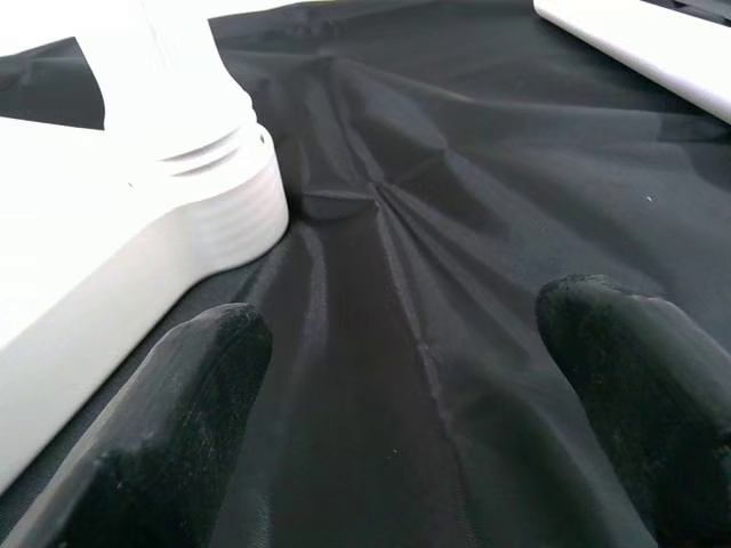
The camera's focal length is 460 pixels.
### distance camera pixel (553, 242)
approximately 16.9 cm

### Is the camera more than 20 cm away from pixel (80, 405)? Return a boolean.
false

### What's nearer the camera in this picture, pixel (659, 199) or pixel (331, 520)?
pixel (331, 520)

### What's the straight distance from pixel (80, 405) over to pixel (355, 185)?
approximately 13.8 cm

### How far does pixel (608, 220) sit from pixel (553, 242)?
approximately 2.2 cm

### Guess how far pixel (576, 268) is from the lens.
approximately 15.7 cm

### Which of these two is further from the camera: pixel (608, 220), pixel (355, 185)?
pixel (355, 185)

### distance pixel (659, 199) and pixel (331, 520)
approximately 16.1 cm

